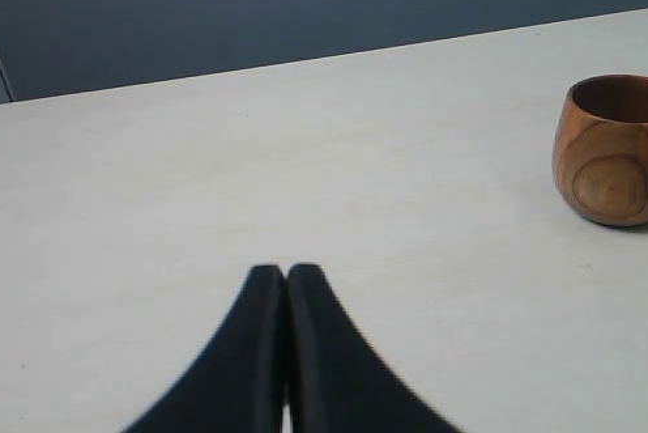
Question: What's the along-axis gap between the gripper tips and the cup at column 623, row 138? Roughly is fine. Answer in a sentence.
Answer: Projected onto the approach axis, the distance from the fingertips to the cup at column 623, row 138 comes to 24 centimetres.

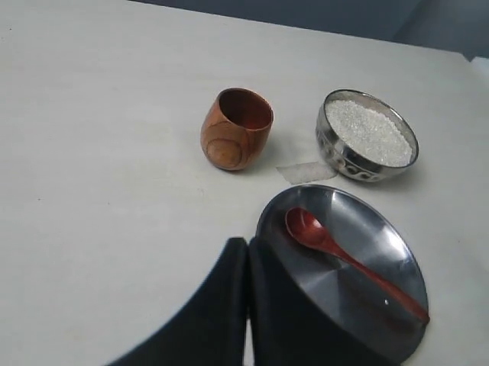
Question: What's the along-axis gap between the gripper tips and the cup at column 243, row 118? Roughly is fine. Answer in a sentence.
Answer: Projected onto the approach axis, the distance from the fingertips to the cup at column 243, row 118 comes to 34 centimetres.

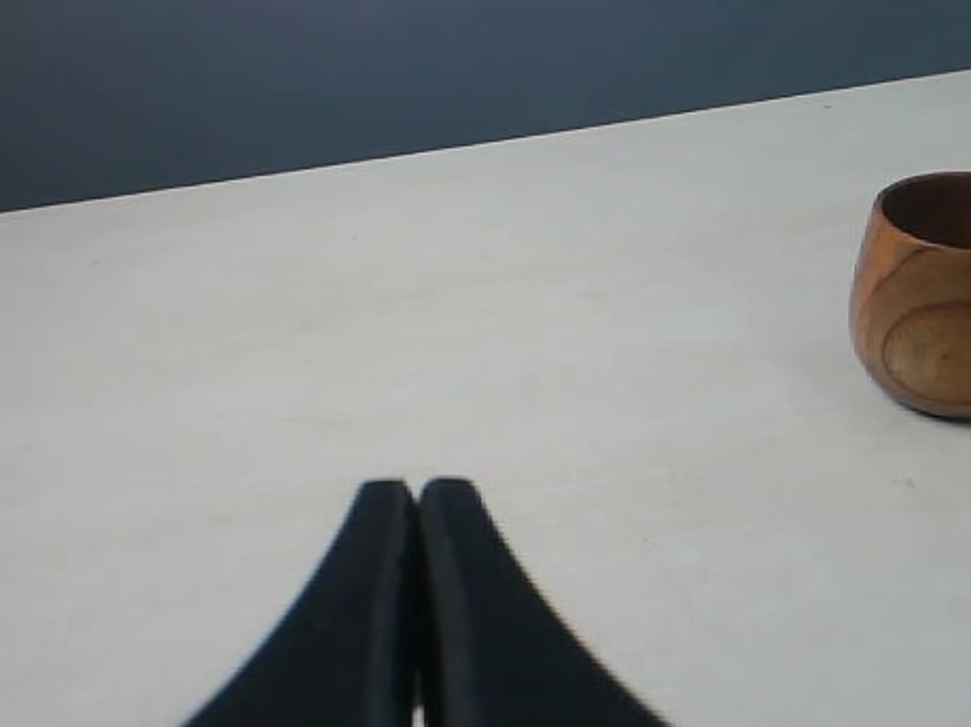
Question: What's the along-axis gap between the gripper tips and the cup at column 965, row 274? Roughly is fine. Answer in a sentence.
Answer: Projected onto the approach axis, the distance from the fingertips to the cup at column 965, row 274 comes to 24 centimetres.

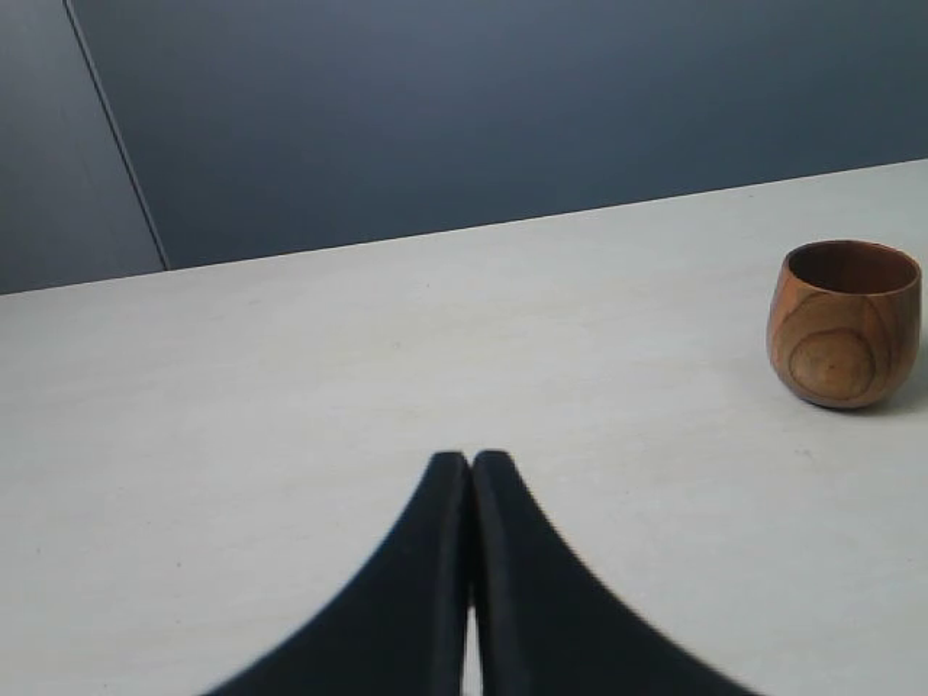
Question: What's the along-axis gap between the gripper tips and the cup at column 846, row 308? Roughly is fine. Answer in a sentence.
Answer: Projected onto the approach axis, the distance from the fingertips to the cup at column 846, row 308 comes to 24 centimetres.

